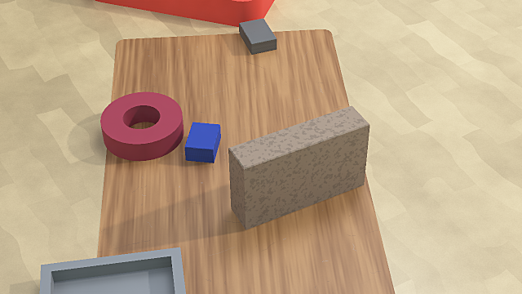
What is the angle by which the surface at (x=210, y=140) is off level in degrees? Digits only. 1
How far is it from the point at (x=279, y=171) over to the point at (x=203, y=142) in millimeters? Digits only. 101
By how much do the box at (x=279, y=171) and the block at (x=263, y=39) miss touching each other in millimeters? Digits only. 177
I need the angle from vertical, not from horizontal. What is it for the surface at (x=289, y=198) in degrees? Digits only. 0
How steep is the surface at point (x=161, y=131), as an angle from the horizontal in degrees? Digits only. 0
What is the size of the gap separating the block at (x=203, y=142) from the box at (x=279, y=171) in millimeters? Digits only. 54
